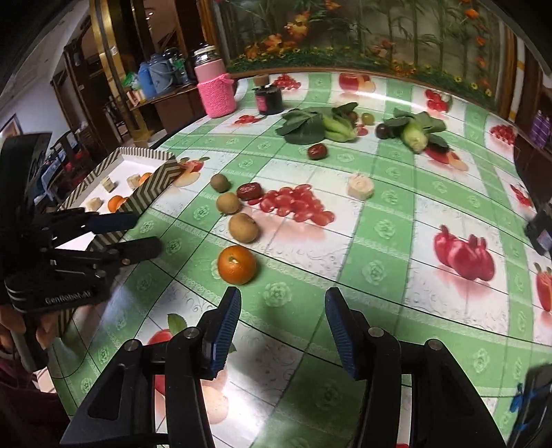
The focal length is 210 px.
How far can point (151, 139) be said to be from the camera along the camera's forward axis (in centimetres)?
158.4

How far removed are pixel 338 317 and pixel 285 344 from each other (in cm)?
6.6

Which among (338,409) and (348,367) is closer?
(348,367)

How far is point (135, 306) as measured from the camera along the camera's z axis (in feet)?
0.538

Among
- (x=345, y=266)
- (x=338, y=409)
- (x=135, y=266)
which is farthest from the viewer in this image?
(x=135, y=266)

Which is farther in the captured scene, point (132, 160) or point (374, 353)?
point (132, 160)

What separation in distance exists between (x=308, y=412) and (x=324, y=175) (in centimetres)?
23.6

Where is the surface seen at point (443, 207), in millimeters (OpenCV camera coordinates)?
(187, -34, 192)

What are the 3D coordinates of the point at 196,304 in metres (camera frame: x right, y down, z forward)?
(-0.072, 0.056, 0.163)

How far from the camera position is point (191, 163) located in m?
0.309

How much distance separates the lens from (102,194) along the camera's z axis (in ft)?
0.959

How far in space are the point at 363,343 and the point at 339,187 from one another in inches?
7.35

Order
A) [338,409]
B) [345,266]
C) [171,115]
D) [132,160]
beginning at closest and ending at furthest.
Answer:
[338,409] → [345,266] → [132,160] → [171,115]

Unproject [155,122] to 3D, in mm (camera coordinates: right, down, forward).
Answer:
(-1253, -1144, 1611)

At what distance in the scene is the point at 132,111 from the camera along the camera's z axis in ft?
4.663

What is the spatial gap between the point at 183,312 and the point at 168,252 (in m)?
0.074

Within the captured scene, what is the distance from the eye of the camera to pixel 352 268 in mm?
168

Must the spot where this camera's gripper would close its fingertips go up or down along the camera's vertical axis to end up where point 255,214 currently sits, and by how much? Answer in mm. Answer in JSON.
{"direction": "up", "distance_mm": 61}

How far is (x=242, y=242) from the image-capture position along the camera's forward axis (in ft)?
0.618

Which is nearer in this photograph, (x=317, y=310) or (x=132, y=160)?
(x=317, y=310)

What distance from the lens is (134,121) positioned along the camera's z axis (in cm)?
155.2

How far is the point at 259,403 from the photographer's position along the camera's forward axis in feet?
0.364

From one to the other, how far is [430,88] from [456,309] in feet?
1.463

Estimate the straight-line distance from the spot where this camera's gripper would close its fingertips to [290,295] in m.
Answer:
0.033

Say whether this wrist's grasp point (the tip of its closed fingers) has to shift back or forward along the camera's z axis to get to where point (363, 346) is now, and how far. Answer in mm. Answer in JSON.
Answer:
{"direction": "back", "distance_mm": 61}

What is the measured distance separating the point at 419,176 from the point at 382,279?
16.6 cm

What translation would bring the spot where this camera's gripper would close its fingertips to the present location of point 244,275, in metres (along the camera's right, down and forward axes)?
(-0.029, -0.008, 0.027)
